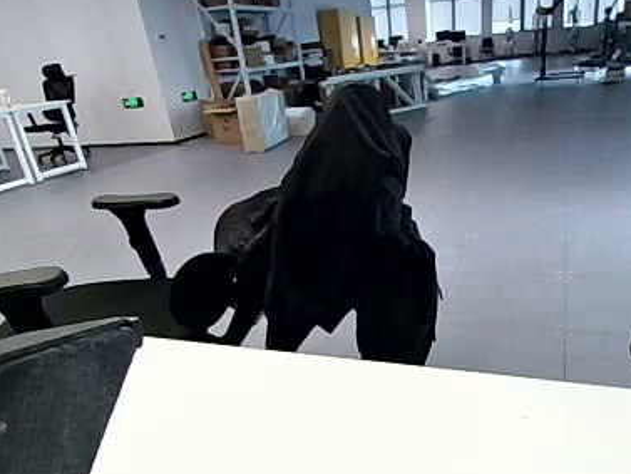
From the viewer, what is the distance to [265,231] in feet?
3.747

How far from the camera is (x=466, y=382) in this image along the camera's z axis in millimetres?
396

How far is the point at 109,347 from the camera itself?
0.094 metres

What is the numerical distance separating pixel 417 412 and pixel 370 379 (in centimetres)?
6.1

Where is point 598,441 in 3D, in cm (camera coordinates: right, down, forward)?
(19.2, 13.9, 31.1)

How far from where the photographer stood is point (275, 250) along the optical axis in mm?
1078

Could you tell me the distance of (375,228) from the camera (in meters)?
1.038

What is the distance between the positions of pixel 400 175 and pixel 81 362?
41.34 inches

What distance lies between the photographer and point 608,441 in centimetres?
30.9

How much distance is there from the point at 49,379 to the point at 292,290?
1.013 metres

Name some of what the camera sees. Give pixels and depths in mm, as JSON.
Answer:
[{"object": "office chair", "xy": [22, 295], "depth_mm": 1079}]

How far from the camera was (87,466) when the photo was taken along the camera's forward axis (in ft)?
0.288

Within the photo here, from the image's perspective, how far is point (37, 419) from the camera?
78 mm

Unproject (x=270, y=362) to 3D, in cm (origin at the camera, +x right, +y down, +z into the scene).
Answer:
(-4.2, 11.8, 47.7)
